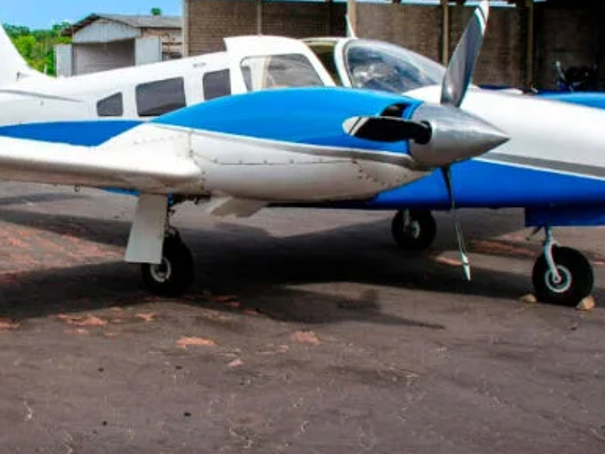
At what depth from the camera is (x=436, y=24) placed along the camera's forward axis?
126 feet

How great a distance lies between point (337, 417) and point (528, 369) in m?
1.64

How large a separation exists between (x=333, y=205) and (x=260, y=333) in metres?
1.56

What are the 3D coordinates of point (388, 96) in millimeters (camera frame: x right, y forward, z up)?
(655, 7055, 1015)

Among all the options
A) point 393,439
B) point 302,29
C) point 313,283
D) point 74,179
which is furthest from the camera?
point 302,29

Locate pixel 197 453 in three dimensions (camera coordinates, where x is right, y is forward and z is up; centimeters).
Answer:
(-54, 463, -115)

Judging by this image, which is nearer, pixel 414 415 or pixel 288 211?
pixel 414 415

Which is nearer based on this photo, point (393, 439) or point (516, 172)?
point (393, 439)

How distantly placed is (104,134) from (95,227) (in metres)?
2.40

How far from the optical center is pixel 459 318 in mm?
7632

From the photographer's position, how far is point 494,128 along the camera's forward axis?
22.4 ft

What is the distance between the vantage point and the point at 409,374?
6.08m

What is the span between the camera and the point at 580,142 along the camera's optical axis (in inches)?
295

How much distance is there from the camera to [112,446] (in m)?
4.65

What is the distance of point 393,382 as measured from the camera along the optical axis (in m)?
5.91

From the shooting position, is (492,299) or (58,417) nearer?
(58,417)

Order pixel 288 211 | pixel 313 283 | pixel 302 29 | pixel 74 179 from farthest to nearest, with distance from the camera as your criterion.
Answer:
pixel 302 29, pixel 288 211, pixel 313 283, pixel 74 179

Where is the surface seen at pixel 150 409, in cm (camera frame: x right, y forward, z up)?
(-89, 523, -106)

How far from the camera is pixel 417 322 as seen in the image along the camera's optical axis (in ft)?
24.5

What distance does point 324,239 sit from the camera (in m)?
11.2

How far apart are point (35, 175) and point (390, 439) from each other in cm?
353

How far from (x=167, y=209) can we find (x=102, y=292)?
102 centimetres

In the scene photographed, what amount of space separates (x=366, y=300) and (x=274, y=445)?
3.50 m
